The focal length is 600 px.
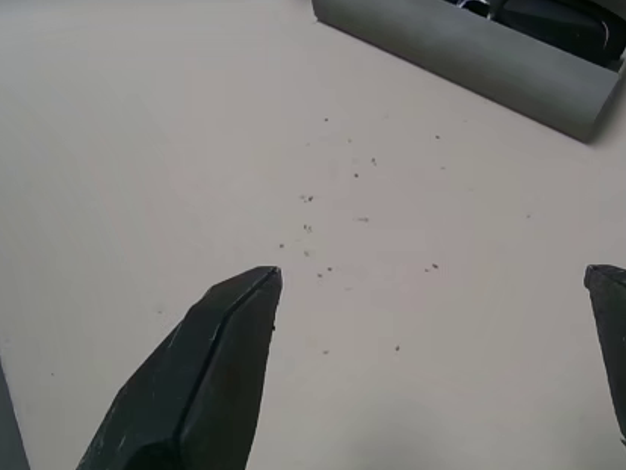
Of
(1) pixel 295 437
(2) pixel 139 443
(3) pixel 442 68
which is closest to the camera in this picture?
(2) pixel 139 443

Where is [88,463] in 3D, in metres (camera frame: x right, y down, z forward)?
(-0.027, 0.028, 0.074)

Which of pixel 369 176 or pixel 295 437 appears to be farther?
pixel 369 176

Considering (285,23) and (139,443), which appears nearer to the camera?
(139,443)

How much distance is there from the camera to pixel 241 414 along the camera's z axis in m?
0.10

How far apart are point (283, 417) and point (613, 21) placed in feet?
0.74

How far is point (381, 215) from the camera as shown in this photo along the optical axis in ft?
0.79

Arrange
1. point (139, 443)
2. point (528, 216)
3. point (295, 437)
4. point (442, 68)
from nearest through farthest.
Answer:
1. point (139, 443)
2. point (295, 437)
3. point (528, 216)
4. point (442, 68)

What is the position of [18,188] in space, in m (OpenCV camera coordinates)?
(-0.119, -0.019, 0.255)

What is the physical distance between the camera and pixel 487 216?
23.9 centimetres

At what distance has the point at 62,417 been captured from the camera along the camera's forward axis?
0.673 feet

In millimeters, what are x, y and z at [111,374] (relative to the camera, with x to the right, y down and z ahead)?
(-69, 48, 212)

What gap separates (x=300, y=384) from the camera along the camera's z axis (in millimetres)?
207

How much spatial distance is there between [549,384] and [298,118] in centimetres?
15.3

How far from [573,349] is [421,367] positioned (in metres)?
0.06

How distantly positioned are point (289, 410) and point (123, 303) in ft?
0.24

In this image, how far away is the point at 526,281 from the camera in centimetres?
22.3

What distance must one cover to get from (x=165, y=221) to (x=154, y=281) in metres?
0.03

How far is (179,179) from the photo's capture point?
0.25 meters

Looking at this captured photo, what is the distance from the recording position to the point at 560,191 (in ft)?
0.80

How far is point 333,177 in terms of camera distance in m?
0.25

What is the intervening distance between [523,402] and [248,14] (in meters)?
0.23

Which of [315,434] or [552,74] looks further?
[552,74]
